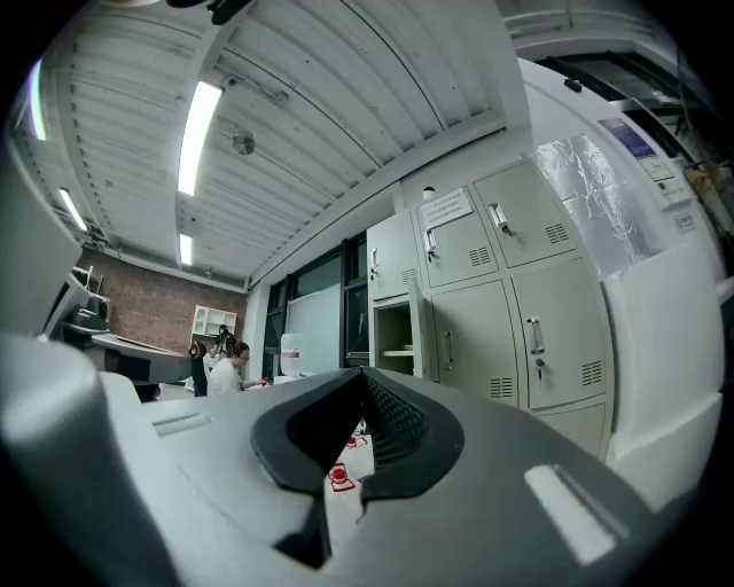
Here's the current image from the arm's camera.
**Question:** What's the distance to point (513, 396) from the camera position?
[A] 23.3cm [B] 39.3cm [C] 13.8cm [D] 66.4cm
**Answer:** [B]

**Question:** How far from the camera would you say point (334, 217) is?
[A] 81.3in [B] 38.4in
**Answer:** [A]

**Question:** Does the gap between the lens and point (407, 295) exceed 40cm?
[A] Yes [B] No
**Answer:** [A]

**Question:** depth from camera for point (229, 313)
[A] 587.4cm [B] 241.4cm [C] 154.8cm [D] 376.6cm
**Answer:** [D]

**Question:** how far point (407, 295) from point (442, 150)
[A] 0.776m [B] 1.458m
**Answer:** [B]

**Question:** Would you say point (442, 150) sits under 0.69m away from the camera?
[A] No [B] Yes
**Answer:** [A]

